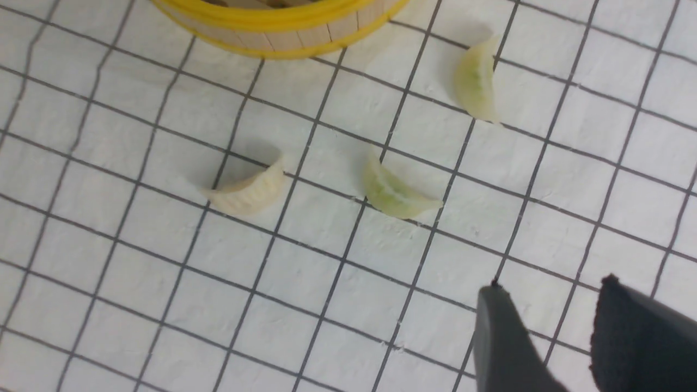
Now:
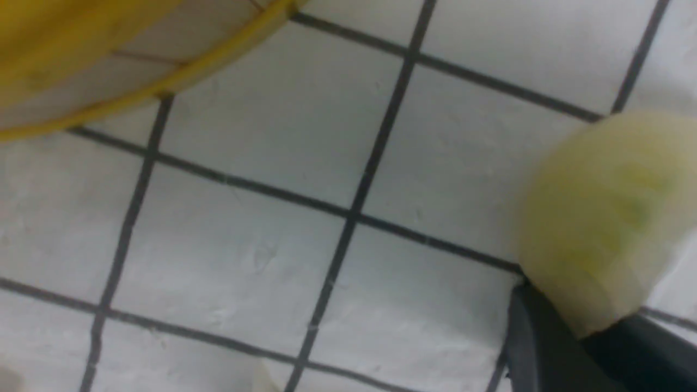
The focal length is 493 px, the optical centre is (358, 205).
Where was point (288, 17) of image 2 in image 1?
[387, 20]
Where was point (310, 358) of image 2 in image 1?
[388, 145]
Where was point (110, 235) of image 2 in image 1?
[318, 93]
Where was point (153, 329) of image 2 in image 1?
[330, 130]
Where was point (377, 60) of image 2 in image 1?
[416, 35]
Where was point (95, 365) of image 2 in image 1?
[306, 144]
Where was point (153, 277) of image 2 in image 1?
[332, 110]
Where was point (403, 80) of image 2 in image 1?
[425, 41]
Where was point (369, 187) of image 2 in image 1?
[412, 79]
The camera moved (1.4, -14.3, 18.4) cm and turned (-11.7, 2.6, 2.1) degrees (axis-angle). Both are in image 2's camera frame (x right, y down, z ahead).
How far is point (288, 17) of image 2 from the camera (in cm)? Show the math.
Match in image 1: (387, 20)
Lens distortion: small
Corrected for the turn = (387, 20) rotated by (11.7, -2.6, -2.1) degrees = (357, -107)
Disparity in y = -107 − 17 = -124 px
Pixels from centre = -107 − 205 = -312 px
Depth = (focal length × move down − pixels from centre × move ahead) / disparity = (493 × (-14.3) − (-312) × 18.4) / (-124) = (-7049.9 − (-5740.8)) / (-124) = -1309.1 / (-124) = 10.6 cm
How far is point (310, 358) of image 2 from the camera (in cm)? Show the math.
Match in image 1: (388, 145)
Lens distortion: small
Corrected for the turn = (388, 145) rotated by (11.7, -2.6, -2.1) degrees = (362, 38)
Disparity in y = 38 − 358 = -320 px
Pixels from centre = 38 − 205 = -167 px
Depth = (focal length × move down − pixels from centre × move ahead) / disparity = (493 × (-14.3) − (-167) × 18.4) / (-320) = (-7049.9 − (-3072.8)) / (-320) = -3977.1 / (-320) = 12.4 cm
